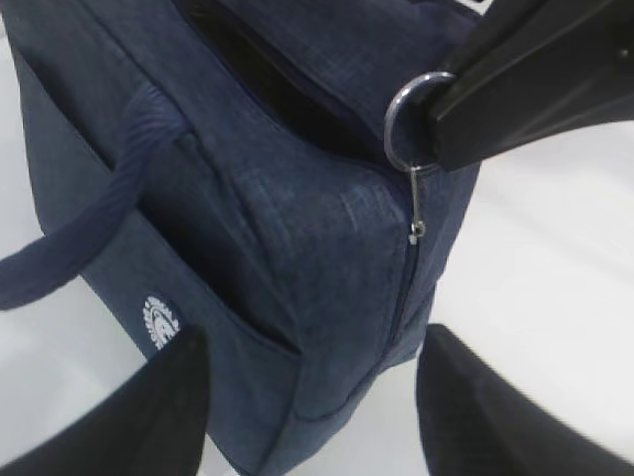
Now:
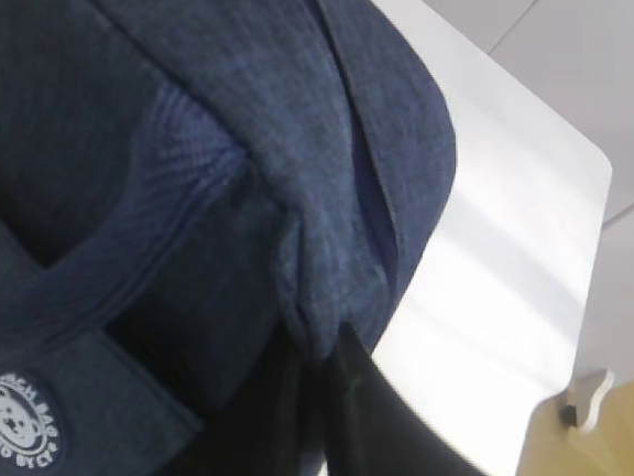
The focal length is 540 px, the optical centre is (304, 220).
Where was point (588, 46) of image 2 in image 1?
out of view
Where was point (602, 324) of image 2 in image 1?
out of view
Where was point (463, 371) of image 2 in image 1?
out of view
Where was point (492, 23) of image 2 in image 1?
out of view
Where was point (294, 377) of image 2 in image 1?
on the gripper
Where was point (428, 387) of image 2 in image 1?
[602, 345]
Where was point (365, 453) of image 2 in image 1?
on the gripper
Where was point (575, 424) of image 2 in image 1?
out of view
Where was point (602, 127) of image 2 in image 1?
out of view
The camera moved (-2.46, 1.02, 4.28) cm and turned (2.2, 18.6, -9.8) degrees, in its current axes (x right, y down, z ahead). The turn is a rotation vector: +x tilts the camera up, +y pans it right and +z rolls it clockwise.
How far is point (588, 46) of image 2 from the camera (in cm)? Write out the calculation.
Same point in image 1: out of view, so can't triangulate
Estimated depth: about 78.8 cm
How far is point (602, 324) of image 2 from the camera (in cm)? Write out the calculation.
Same point in image 1: out of view, so can't triangulate
Estimated depth: about 125.6 cm
